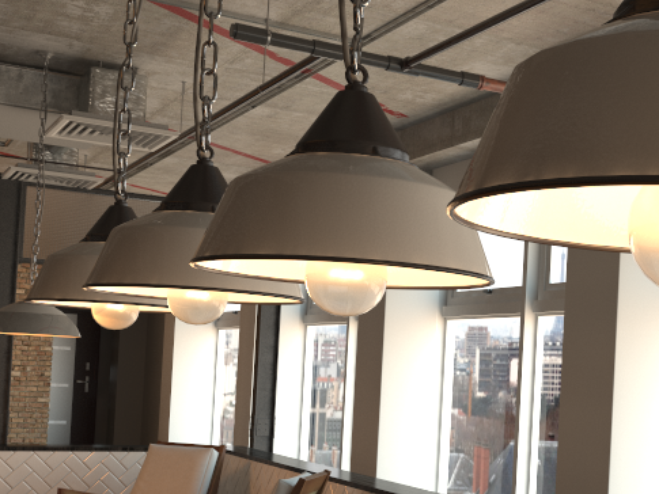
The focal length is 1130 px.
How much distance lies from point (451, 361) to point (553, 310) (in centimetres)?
141

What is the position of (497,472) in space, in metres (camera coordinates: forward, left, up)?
(7.11, -1.07, -1.44)

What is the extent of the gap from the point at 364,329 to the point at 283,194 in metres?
6.83

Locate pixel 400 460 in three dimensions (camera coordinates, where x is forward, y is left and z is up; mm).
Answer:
(7739, -482, -1463)

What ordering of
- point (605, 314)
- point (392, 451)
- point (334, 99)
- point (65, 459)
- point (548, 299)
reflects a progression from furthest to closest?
point (65, 459) → point (392, 451) → point (548, 299) → point (605, 314) → point (334, 99)

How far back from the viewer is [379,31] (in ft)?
18.6

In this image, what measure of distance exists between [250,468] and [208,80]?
8.64ft

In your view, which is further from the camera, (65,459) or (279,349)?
(279,349)

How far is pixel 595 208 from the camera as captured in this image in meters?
0.95

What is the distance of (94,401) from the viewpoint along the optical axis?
16305mm

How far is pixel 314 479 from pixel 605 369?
5.31 feet

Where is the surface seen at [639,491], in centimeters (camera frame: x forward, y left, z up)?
(514, -145, -116)

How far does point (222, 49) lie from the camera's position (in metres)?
6.34

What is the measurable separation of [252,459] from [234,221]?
22.2 feet

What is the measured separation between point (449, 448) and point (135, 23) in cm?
554

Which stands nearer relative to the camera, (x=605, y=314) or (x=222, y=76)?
(x=605, y=314)

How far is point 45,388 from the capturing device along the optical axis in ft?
44.7

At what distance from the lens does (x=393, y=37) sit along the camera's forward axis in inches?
228

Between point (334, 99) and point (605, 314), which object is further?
point (605, 314)

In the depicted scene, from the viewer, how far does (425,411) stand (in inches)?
309

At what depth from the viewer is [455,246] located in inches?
50.9

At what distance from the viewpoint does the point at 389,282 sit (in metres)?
1.57

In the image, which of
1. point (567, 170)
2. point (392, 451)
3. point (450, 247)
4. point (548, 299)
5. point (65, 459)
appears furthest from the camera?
point (65, 459)
